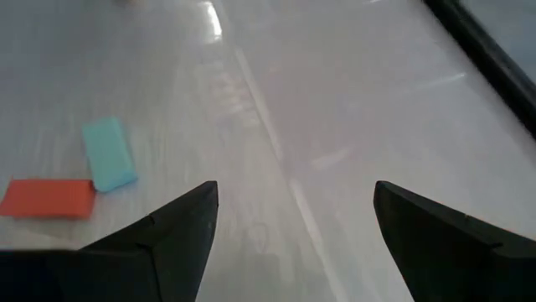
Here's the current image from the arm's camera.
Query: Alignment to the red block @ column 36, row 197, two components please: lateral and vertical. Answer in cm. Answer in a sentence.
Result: The alignment correction needed for the red block @ column 36, row 197 in the gripper's frame is 19.4 centimetres to the left and 5.4 centimetres down.
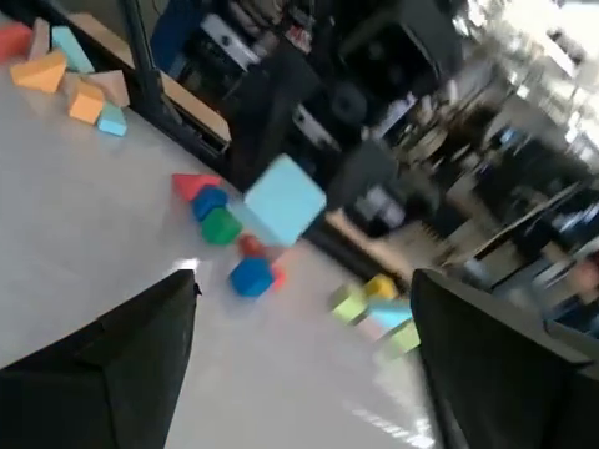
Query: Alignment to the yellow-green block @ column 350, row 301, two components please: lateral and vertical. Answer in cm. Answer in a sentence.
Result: The alignment correction needed for the yellow-green block @ column 350, row 301 in the gripper's frame is 9.9 centimetres to the right and 21.1 centimetres down.
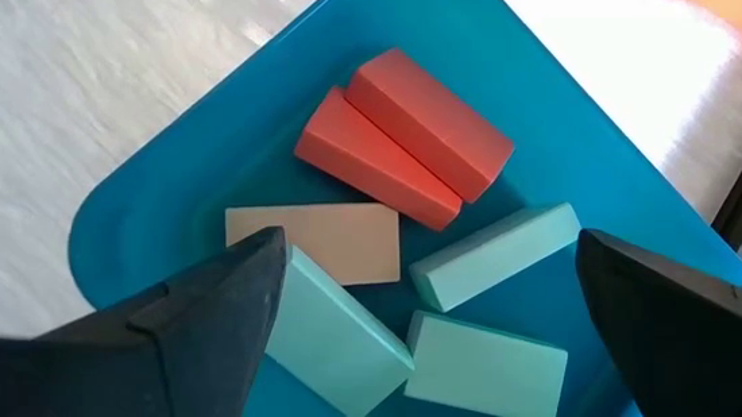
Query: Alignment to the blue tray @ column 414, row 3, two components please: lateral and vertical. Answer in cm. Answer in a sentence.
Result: The alignment correction needed for the blue tray @ column 414, row 3 in the gripper's frame is 0.4 centimetres to the left and 5.7 centimetres up.
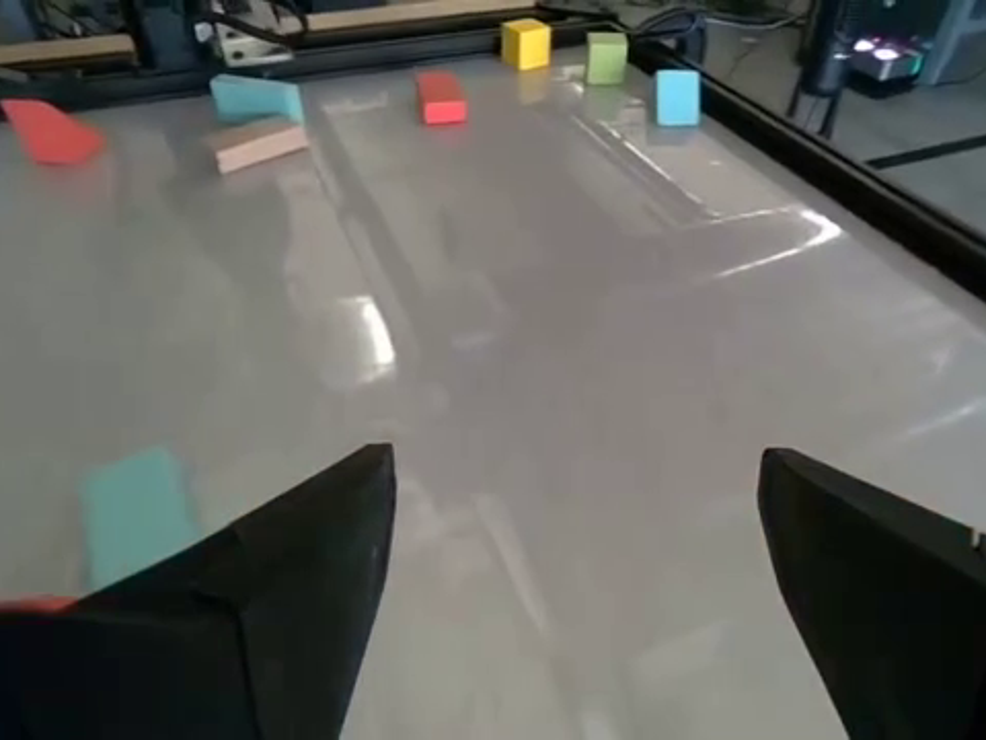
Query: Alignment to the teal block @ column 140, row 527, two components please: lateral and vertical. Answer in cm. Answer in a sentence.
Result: The alignment correction needed for the teal block @ column 140, row 527 in the gripper's frame is 13.3 centimetres to the left and 7.1 centimetres down.
